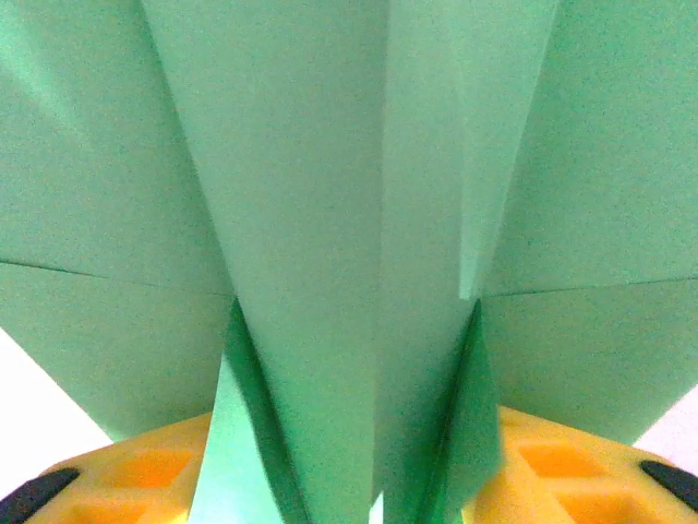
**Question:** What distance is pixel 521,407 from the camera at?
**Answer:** 3.4 inches

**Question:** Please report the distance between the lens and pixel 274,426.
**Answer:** 3.2 inches

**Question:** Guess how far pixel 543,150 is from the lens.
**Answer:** 2.7 inches

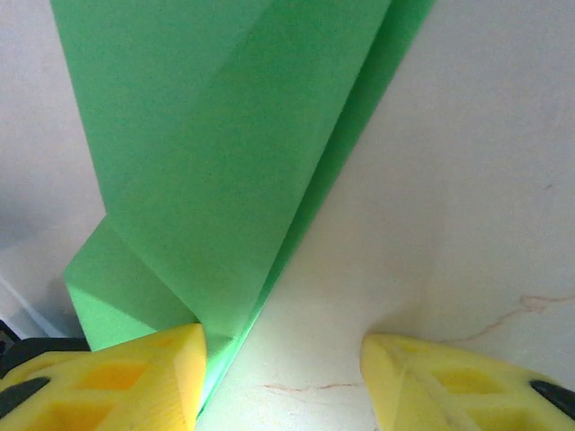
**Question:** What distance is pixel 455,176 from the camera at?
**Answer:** 2.4 inches

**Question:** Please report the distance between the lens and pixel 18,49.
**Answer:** 3.6 inches

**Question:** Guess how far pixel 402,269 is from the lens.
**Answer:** 2.9 inches

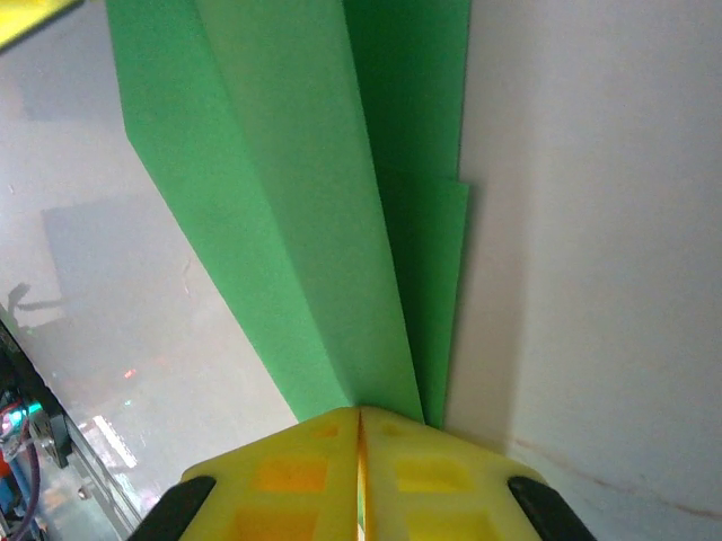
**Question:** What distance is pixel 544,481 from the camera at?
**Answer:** 2.5 inches

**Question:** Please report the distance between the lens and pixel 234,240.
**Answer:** 3.8 inches

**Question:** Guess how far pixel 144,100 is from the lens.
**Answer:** 4.0 inches

